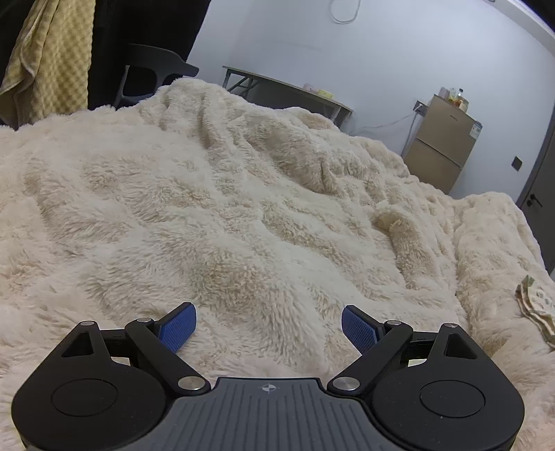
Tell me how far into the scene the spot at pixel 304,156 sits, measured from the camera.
Roughly 46.0 cm.
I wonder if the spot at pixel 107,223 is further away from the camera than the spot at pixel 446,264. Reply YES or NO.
NO
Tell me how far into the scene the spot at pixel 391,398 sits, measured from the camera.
Depth: 5.2 cm.
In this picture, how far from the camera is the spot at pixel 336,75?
Somewhere near 175.4 cm.
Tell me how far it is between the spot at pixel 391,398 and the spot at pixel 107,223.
Best guess: 23.4 cm.
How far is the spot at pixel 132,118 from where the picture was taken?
Looks like 44.8 cm.
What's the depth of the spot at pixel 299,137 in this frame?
I'd estimate 46.8 cm.
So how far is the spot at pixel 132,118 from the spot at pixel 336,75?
Roughly 193.4 cm in a straight line.
